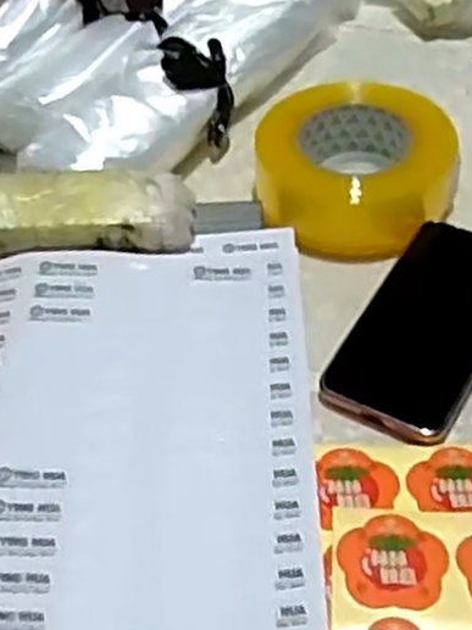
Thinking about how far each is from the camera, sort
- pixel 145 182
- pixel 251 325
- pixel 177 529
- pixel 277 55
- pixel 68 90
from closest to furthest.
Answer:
pixel 177 529
pixel 251 325
pixel 145 182
pixel 68 90
pixel 277 55

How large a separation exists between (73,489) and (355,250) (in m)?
0.264

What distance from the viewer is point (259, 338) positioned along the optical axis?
0.552 metres

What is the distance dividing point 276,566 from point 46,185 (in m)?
0.293

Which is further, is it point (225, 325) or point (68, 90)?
point (68, 90)

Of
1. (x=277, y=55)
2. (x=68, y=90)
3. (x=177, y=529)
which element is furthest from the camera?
(x=277, y=55)

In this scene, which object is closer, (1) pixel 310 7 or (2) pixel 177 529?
(2) pixel 177 529

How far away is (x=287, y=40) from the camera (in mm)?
776

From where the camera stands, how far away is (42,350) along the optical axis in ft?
1.774

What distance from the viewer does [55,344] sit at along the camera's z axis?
21.42 inches

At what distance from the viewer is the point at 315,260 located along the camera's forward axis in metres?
0.643

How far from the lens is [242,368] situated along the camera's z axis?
537mm

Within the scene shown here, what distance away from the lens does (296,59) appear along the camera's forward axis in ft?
2.603

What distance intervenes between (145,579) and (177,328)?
0.158 meters

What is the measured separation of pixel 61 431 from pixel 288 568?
14.1 centimetres

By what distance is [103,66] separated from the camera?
28.25 inches

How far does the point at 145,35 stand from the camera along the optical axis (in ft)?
2.460

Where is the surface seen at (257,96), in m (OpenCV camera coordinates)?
(0.017, -0.175, 0.763)

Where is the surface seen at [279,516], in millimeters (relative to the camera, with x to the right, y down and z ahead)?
(21, 100, 471)

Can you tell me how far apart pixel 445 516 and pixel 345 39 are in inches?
18.50

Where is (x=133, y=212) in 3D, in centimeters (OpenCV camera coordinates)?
(-6.4, -6.4, 59.2)

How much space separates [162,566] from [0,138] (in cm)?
39.0

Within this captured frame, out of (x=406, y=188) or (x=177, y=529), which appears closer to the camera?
(x=177, y=529)
